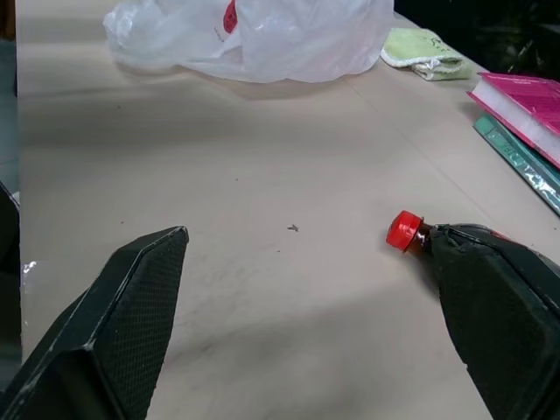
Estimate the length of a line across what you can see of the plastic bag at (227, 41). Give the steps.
True span ~ 35.4 cm
Edges: (108, 41), (384, 41)
Span in pixels = 384 - 108 = 276 px
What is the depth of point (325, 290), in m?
0.229
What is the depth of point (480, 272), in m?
0.074
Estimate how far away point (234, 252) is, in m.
0.237
